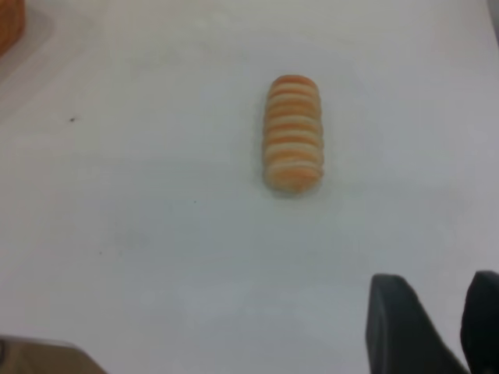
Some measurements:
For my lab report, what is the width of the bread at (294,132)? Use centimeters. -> 6.2
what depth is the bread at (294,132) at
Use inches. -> 18.9
